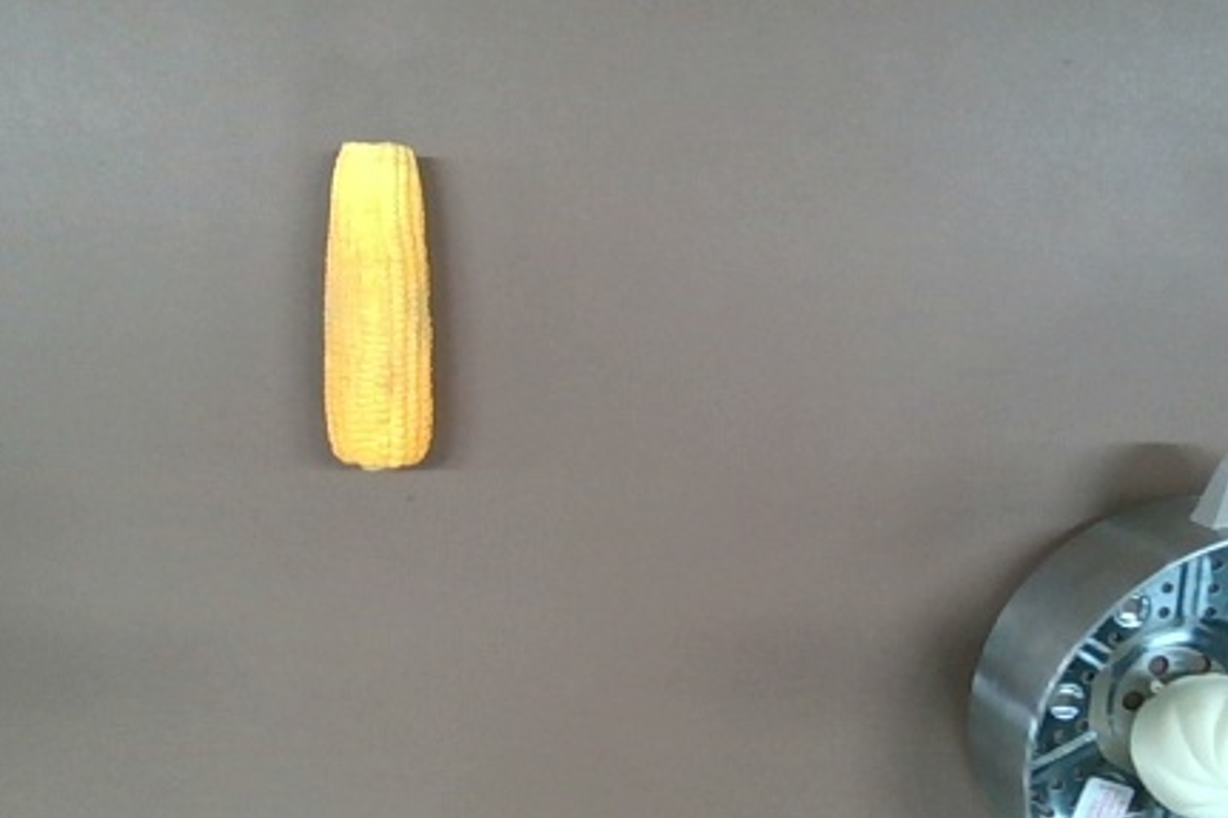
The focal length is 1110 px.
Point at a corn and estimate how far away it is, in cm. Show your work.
Location: (380, 326)
Edges: (378, 143), (378, 468)
Apparent span = 468 - 143 = 325 px
Physical span: about 15.1 cm
Depth = focal length * physical span / apparent span = 1110 * 15.1 / 325 = 51.6 cm
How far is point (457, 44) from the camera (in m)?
0.53
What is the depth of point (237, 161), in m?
0.54
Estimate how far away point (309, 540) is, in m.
0.57
